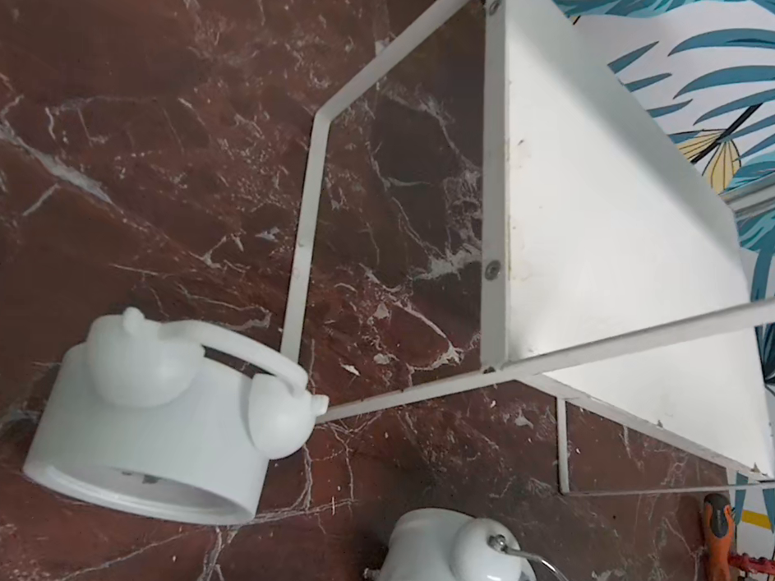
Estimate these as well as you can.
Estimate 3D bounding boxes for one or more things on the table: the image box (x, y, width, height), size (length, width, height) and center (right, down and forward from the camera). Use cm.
- white twin bell alarm clock: [24, 308, 304, 216], [8.9, 8.3, 11.2], [-8.2, 4.1, 22.2] cm

